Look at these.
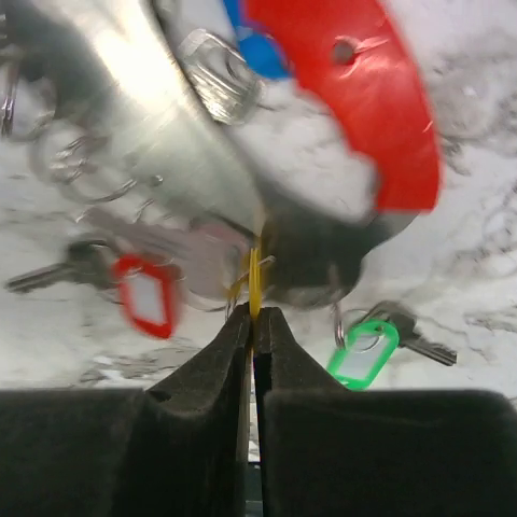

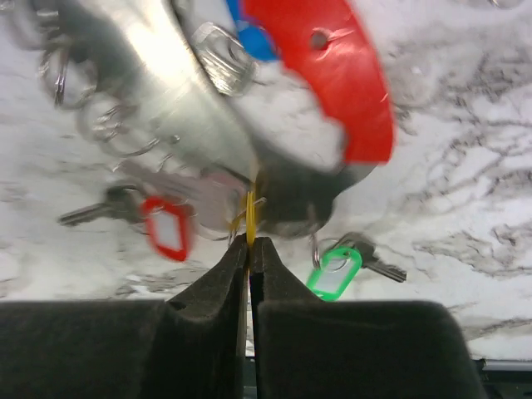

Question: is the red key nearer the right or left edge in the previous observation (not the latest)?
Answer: Left.

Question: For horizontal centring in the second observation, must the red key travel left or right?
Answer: Right.

